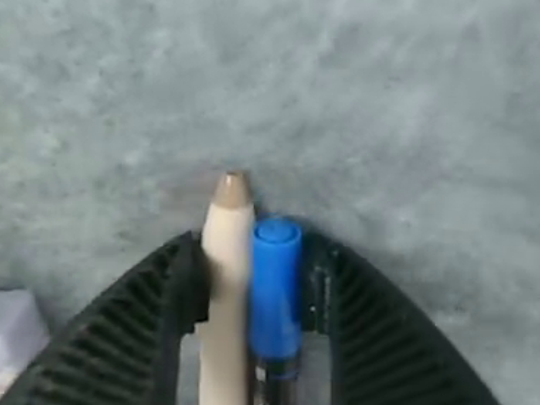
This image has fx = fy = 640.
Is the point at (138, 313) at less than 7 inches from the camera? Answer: Yep.
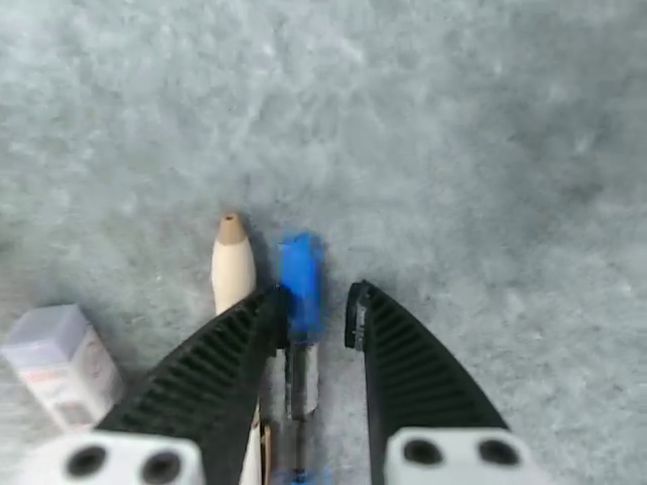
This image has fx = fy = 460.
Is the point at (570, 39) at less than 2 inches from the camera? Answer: Nope.
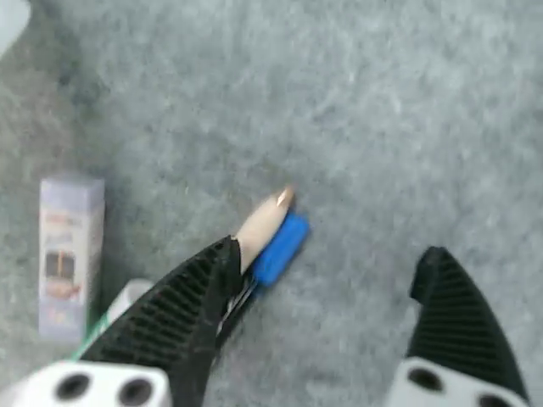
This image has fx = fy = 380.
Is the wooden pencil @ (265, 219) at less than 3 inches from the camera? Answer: Nope.
